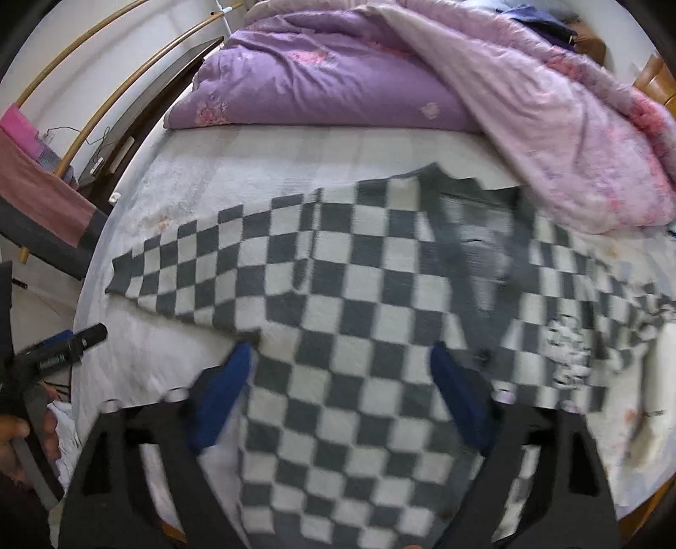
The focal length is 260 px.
Please give distance of pixel (278,69) from pixel (340,497). [m] Answer: 0.829
Which is further off, pixel (494,268) or pixel (405,77)? Answer: pixel (405,77)
How far do you reckon pixel (193,144) is from pixel (494,268) in m? Answer: 0.685
